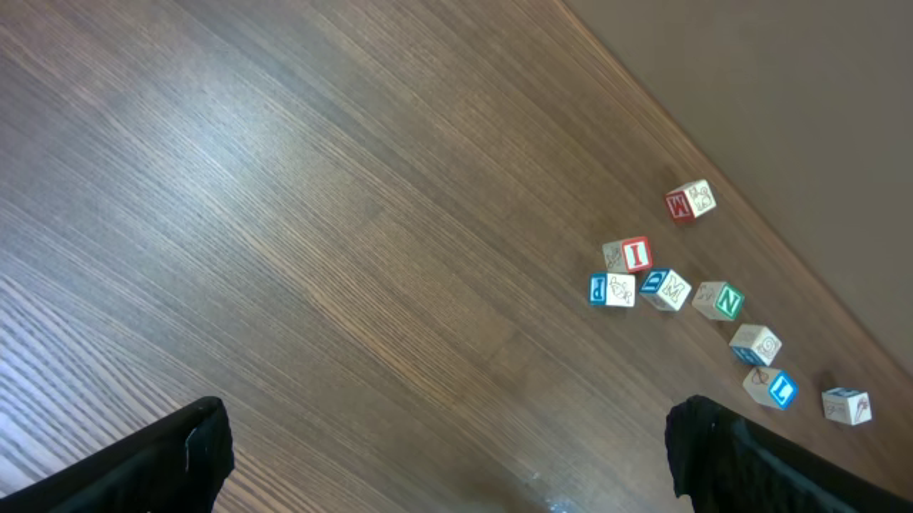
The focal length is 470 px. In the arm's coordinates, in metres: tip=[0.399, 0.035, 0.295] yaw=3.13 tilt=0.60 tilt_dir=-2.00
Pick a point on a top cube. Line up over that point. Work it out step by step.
Top cube: at (689, 200)
Spot straight below the gripper: (358, 326)
Offset right in the image ~ 0.317 m
Offset up in the image ~ 0.126 m
Image right, in the arm's axes = (cos(yaw), sin(yaw)) = (cos(3.13), sin(3.13)) = (-1.000, 0.012)
Image up, in the arm's axes = (-sin(yaw), cos(yaw)) = (-0.012, -1.000)
Move = offset right * image right + offset up * image up = 0.317 * (-1.000, 0.012) + 0.126 * (-0.012, -1.000) = (-0.319, -0.122) m
Goal = tip + move = (0.399, 0.035) + (-0.319, -0.122) = (0.080, -0.087) m
Length of the move = sqrt((-0.319)**2 + (-0.122)**2) = 0.342 m
Lined up already (within 0.02 m)? 0.342 >= 0.02, so no
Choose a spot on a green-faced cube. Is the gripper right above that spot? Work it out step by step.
Green-faced cube: at (718, 301)
Spot straight below the gripper: (358, 326)
Offset right in the image ~ 0.349 m
Offset up in the image ~ 0.025 m
Image right, in the arm's axes = (cos(yaw), sin(yaw)) = (cos(3.13), sin(3.13)) = (-1.000, 0.012)
Image up, in the arm's axes = (-sin(yaw), cos(yaw)) = (-0.012, -1.000)
Move = offset right * image right + offset up * image up = 0.349 * (-1.000, 0.012) + 0.025 * (-0.012, -1.000) = (-0.349, -0.021) m
Goal = tip + move = (0.399, 0.035) + (-0.349, -0.021) = (0.050, 0.014) m
Length of the move = sqrt((-0.349)**2 + (-0.021)**2) = 0.350 m
Lined up (within 0.02 m)? 0.350 >= 0.02, so no
